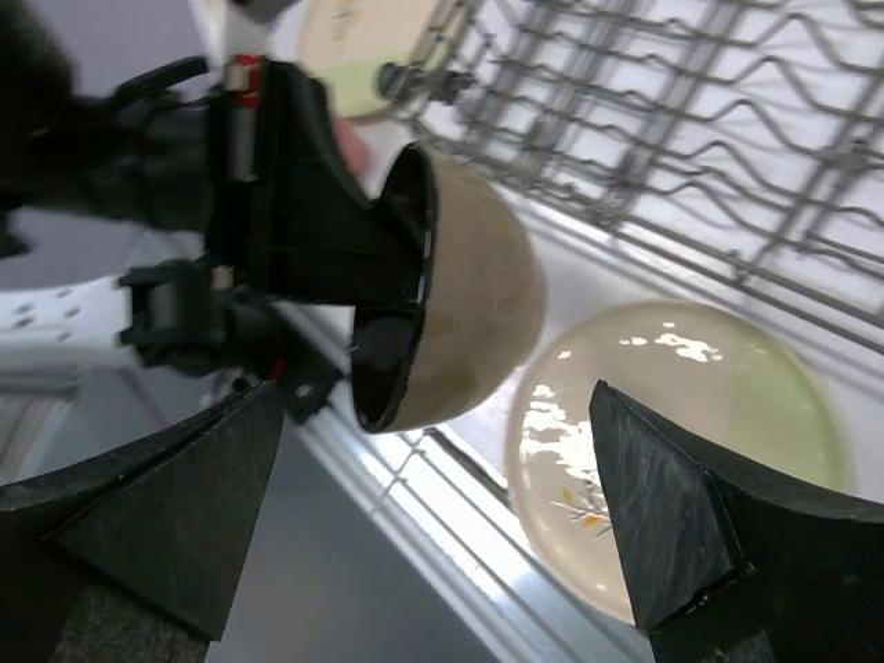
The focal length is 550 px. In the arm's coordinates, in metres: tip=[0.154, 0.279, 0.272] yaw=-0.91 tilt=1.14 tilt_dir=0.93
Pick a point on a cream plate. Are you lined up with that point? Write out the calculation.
Cream plate: pixel (695, 362)
Where the gripper would land if lowered straight down: (637, 420)
Offset right in the picture ≈ 0.040 m
Offset up in the picture ≈ 0.037 m
Picture right, in the arm's axes = (cos(yaw), sin(yaw)) = (cos(-0.91), sin(-0.91)) = (0.614, -0.790)
Picture up, in the arm's axes = (-sin(yaw), cos(yaw)) = (0.790, 0.614)
Move = offset right × picture right + offset up × picture up = 0.040 × (0.614, -0.790) + 0.037 × (0.790, 0.614) = (0.054, -0.009) m
Target = tip + move = (0.154, 0.279) + (0.054, -0.009) = (0.208, 0.270) m
Distance to move = √(0.054² + (-0.009)²) = 0.055 m
Lined up (within 0.02 m)? 0.055 ≥ 0.02, so no
